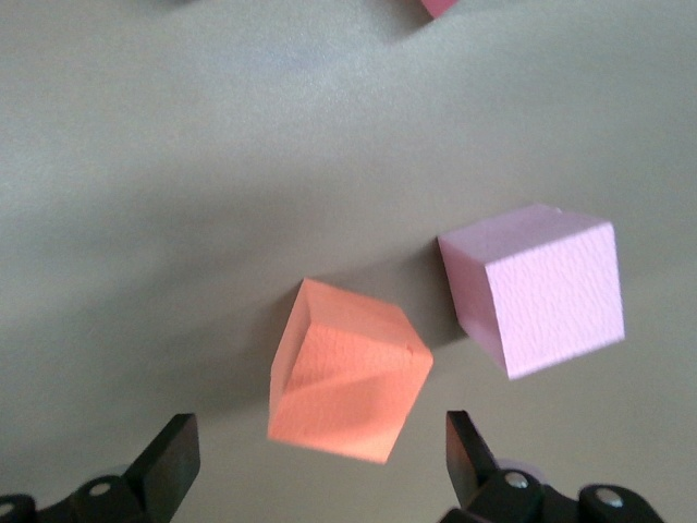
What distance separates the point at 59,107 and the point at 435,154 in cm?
18.0

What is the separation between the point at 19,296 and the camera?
0.695 feet

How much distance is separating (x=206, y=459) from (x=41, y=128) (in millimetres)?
201

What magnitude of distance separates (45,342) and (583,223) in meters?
0.275

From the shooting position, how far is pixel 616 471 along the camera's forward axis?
310 mm

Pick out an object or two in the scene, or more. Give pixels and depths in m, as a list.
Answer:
- orange block [347, 374]: 0.182 m
- pink block [536, 287]: 0.183 m

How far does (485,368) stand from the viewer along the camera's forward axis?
0.872ft

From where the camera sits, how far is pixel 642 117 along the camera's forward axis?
0.757ft

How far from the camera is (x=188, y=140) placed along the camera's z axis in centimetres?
20.1

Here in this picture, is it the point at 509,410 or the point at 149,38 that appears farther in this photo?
the point at 509,410

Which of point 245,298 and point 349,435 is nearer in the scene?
point 349,435

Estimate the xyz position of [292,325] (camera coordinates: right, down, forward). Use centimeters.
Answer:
(-3.0, 3.2, 21.5)

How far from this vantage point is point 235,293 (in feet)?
0.747

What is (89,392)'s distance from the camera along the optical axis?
233mm

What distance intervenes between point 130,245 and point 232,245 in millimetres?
51

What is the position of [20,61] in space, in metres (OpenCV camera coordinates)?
(-0.144, -0.088, 0.183)

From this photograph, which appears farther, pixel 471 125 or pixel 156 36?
pixel 471 125

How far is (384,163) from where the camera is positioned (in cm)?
21.9
